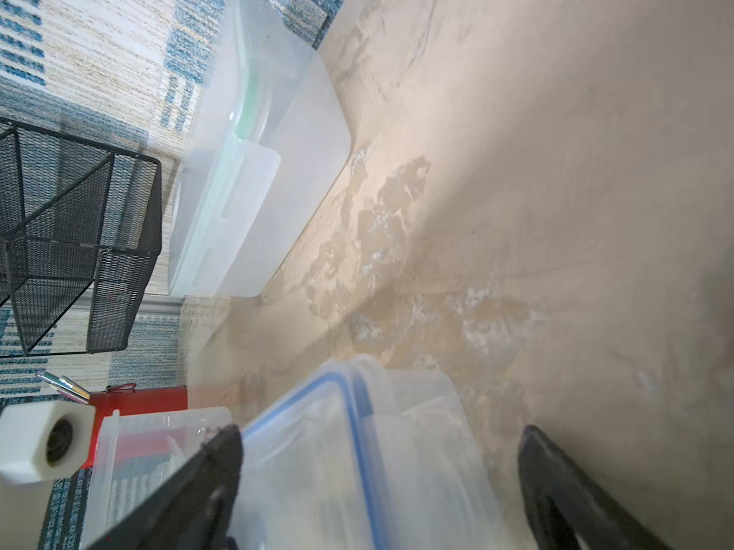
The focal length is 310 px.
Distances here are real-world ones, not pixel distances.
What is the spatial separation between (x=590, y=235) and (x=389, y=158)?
0.371 feet

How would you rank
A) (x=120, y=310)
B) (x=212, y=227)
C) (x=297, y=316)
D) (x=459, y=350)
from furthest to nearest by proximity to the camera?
1. (x=120, y=310)
2. (x=297, y=316)
3. (x=212, y=227)
4. (x=459, y=350)

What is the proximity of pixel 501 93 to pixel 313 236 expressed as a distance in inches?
6.08

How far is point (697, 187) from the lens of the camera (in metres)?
0.08

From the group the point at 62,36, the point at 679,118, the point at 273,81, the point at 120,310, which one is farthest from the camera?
the point at 120,310

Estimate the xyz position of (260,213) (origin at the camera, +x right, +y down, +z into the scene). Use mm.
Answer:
(-70, -38, 210)

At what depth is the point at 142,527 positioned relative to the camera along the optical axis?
6.4cm

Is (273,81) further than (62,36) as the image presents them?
No

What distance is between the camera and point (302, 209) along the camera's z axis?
0.23m

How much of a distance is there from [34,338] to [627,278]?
687 millimetres

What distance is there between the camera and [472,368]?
121 millimetres

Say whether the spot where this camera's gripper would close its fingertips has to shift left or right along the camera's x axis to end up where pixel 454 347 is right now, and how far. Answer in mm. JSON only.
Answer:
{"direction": "right", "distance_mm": 32}

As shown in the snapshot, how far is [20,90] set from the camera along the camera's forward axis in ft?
1.03

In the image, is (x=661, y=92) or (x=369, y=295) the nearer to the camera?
(x=661, y=92)

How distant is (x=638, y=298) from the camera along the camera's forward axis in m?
0.08

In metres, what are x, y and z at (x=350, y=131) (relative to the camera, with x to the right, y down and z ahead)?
(-0.011, -0.093, 0.213)

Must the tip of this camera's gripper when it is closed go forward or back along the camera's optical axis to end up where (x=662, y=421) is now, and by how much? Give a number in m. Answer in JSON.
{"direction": "back", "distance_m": 0.019}

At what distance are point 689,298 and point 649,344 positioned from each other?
1.4 cm

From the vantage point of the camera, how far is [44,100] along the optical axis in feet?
1.06

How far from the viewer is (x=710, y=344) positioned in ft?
0.23

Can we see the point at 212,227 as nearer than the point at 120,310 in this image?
Yes

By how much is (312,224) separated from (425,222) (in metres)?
0.12

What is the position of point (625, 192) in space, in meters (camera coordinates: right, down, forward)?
(0.077, -0.023, 0.088)

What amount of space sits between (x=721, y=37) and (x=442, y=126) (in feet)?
0.30

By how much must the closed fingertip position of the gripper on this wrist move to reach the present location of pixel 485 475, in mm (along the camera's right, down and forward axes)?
(38, 18, 15)

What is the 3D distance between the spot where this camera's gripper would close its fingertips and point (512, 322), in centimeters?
6.0

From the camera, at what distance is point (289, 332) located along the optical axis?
0.813 feet
